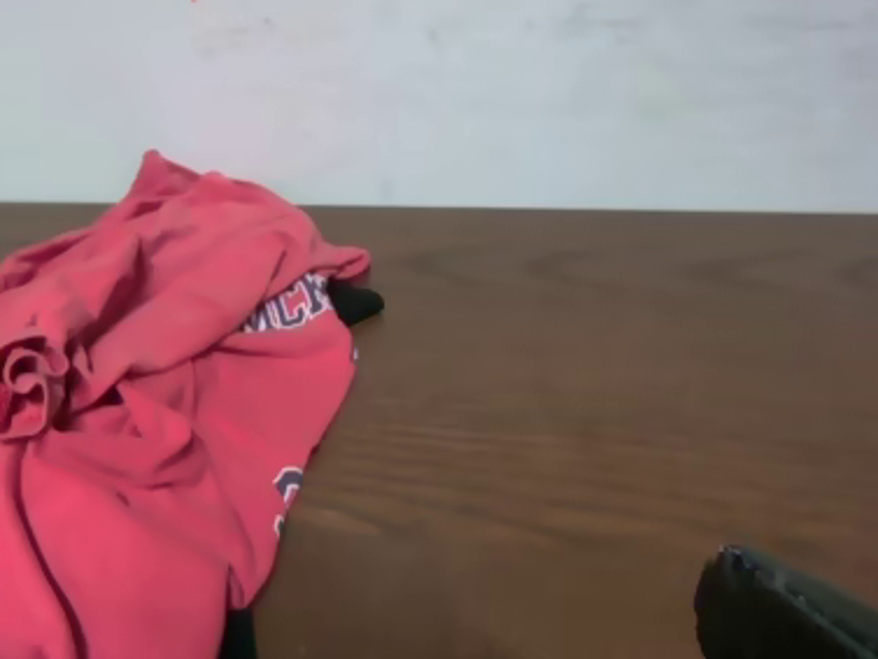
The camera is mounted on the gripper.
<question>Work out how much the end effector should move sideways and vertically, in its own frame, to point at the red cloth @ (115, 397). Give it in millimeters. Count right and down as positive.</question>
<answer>[-98, 98]</answer>
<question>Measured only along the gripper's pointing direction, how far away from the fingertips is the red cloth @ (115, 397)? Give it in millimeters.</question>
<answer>202</answer>
